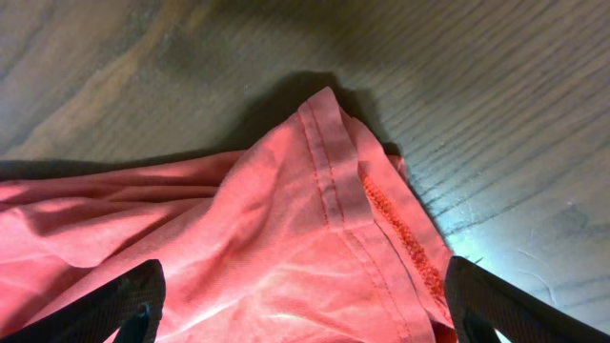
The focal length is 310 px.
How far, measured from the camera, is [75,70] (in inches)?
6.26

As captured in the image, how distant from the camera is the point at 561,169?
148 mm

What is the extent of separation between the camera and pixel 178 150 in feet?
0.55

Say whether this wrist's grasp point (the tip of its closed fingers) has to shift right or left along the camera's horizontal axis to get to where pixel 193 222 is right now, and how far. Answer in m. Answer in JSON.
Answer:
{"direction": "left", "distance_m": 0.052}

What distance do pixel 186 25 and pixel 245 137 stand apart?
60 millimetres

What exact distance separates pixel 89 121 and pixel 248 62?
9.7 centimetres

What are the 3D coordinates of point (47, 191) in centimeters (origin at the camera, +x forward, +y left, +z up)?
(18.2, 15.1, -1.3)

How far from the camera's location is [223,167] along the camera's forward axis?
16.6cm

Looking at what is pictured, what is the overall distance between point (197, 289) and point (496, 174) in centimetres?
16.5

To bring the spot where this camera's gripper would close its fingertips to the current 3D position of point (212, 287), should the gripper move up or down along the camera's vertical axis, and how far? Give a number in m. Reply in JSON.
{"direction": "down", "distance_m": 0.026}

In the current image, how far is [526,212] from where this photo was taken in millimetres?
158

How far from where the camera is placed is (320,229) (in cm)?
12.7

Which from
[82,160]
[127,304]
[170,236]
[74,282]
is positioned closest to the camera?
[127,304]

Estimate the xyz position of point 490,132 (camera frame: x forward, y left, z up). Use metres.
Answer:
(0.146, -0.090, 0.018)

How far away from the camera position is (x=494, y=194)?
15.7 cm

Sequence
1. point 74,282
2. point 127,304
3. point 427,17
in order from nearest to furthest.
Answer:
point 127,304, point 427,17, point 74,282

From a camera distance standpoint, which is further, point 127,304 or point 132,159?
point 132,159

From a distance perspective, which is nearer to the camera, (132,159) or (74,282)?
(132,159)

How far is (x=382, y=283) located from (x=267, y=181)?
8.2cm

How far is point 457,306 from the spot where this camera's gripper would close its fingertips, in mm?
46

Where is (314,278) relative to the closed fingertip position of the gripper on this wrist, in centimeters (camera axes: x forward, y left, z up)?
(7.5, -0.7, -2.5)

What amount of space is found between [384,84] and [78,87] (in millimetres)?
158

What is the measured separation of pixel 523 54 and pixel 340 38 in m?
0.08

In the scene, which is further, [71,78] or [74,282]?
[74,282]

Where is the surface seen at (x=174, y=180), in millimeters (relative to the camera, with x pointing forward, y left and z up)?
(172, 71, -6)

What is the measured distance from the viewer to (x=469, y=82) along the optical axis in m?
0.14

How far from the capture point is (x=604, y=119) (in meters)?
0.14
